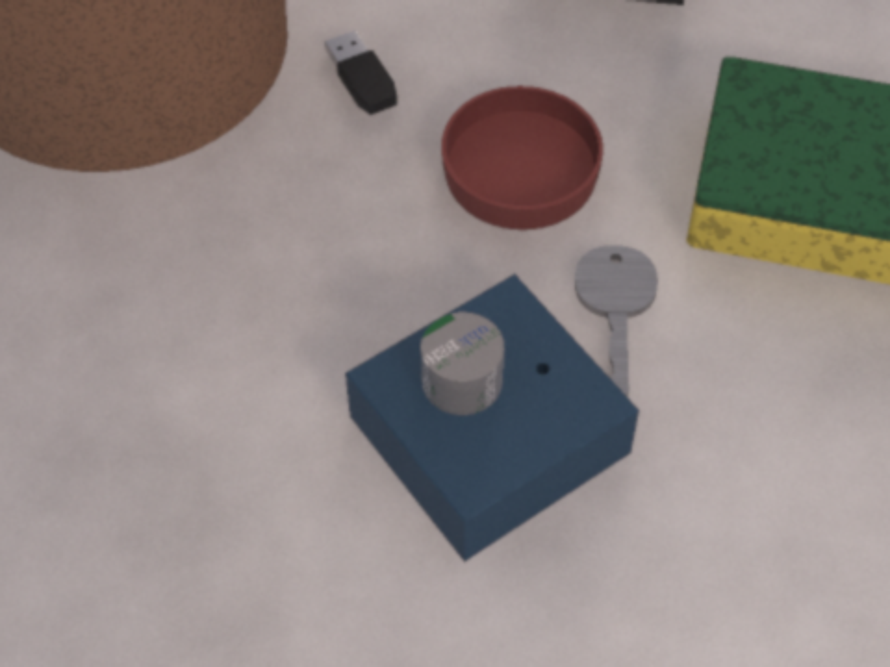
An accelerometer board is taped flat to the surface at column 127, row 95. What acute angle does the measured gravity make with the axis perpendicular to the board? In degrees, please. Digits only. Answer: 88
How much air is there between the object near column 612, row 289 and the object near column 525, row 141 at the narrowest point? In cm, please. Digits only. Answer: 1.6
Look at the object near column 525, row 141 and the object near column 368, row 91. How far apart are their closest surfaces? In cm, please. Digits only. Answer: 2.4
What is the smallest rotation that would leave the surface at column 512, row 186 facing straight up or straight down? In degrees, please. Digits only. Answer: 0
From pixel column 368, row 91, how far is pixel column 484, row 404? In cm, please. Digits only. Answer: 14.3
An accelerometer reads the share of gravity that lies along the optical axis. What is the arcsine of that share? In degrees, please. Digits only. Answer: 56
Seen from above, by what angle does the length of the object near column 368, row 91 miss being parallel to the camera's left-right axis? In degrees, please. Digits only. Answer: 63
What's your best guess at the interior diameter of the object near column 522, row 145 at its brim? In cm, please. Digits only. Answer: 5.0
